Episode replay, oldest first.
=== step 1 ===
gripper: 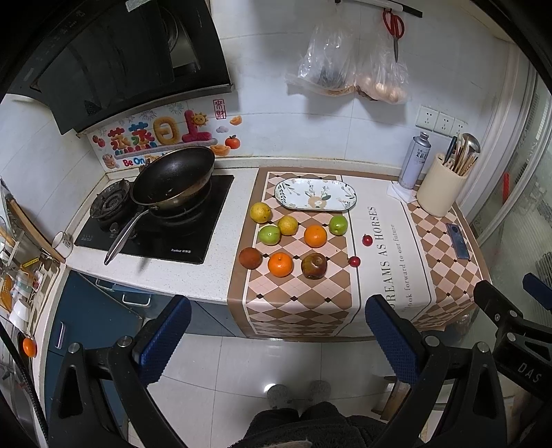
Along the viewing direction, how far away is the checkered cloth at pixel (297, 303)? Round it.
0.49 m
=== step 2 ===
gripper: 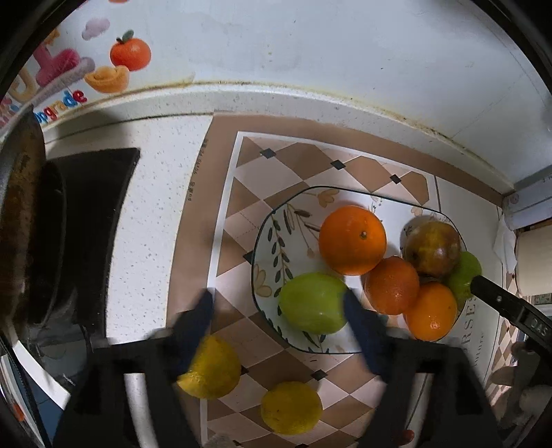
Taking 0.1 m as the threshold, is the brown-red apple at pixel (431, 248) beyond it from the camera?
yes
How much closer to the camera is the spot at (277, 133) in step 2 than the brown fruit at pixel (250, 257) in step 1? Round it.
0.29 m
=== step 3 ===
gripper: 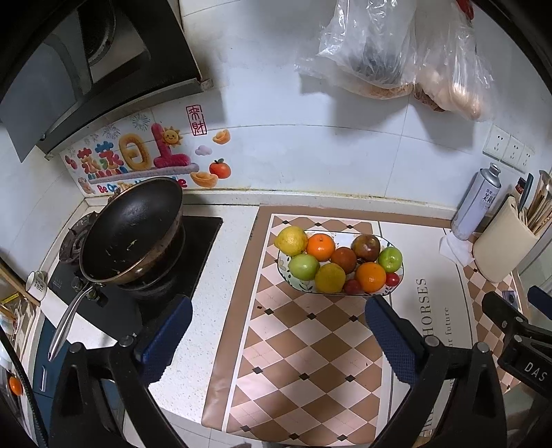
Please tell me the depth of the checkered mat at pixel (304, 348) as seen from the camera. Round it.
0.34 m
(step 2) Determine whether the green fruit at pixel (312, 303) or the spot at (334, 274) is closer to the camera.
the green fruit at pixel (312, 303)
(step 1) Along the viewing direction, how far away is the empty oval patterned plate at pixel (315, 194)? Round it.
0.72 m
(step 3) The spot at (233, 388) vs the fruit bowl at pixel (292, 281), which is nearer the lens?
the spot at (233, 388)
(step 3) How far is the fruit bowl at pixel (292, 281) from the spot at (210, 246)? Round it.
0.23 m
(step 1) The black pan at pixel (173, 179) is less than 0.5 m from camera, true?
no
